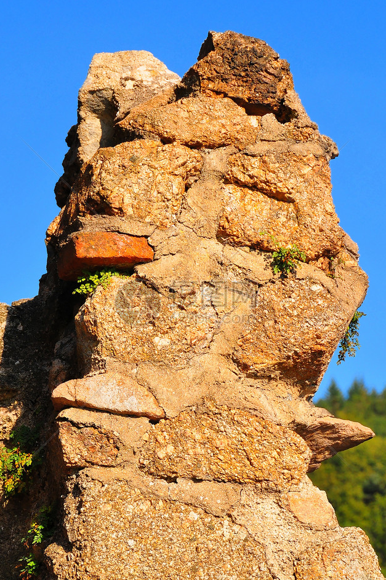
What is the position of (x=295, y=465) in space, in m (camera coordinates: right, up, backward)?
(0.36, -0.62, -2.46)

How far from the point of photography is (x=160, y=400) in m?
2.39

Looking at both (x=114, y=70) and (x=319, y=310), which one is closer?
(x=319, y=310)

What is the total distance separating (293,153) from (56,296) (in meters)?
1.17

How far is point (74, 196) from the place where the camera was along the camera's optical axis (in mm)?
2832

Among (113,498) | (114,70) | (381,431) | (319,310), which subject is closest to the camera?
(113,498)

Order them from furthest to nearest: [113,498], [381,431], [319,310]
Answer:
1. [381,431]
2. [319,310]
3. [113,498]

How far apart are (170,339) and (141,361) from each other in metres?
0.14

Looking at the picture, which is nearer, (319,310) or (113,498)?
(113,498)

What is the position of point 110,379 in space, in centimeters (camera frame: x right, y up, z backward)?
(-28, -30, -237)

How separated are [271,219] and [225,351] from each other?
575mm

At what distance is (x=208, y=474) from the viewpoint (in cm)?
233

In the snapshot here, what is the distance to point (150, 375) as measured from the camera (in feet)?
7.96

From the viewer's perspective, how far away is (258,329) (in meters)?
2.54

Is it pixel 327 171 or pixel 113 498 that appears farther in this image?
pixel 327 171

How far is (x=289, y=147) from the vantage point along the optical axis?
2.89m

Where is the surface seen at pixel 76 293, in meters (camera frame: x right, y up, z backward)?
(-0.45, -0.01, -2.71)

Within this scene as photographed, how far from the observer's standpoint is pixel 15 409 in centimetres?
289

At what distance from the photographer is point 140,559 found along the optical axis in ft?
6.99

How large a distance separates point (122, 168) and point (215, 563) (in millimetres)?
1451

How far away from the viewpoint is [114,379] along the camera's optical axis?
2.37 metres

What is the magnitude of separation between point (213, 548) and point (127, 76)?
2.05 meters

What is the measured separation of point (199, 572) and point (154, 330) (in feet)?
2.67
